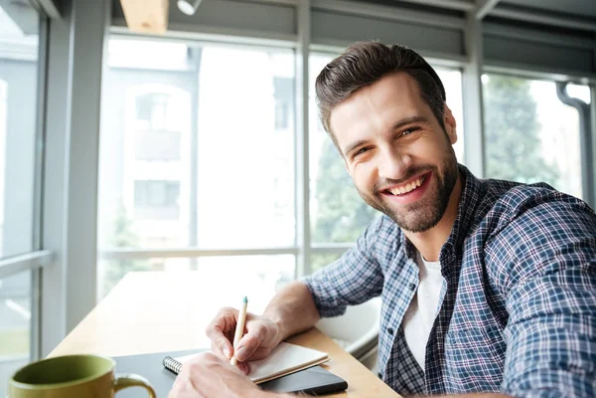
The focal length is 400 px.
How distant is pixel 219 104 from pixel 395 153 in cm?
244

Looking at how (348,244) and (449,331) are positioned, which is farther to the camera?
(348,244)

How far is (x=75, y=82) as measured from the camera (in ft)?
9.07

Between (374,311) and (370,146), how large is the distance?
1.02 m

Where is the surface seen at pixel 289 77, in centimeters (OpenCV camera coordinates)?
(-7, -104, 340)

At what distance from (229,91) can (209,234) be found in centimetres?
117

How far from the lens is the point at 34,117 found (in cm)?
260

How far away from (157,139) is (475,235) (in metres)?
2.70

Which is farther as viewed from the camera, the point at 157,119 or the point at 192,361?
the point at 157,119

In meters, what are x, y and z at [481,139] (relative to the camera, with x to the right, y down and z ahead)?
(1.67, -0.54, 3.65)

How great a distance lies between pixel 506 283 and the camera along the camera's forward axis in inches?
32.8

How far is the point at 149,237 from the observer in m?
3.09

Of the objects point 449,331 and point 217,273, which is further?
point 217,273

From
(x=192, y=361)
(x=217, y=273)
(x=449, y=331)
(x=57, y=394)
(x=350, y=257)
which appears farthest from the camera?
(x=217, y=273)

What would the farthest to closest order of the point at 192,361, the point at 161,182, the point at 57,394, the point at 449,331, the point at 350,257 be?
the point at 161,182
the point at 350,257
the point at 449,331
the point at 192,361
the point at 57,394

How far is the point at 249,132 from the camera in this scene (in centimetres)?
329

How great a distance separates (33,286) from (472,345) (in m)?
2.66

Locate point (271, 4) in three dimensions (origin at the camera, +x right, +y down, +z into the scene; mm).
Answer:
(-217, -1600, 3293)

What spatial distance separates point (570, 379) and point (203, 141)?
117 inches

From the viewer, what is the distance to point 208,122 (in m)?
3.21

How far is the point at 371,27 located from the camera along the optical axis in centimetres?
357

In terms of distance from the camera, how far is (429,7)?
3670 millimetres

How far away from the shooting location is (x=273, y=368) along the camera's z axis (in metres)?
0.84
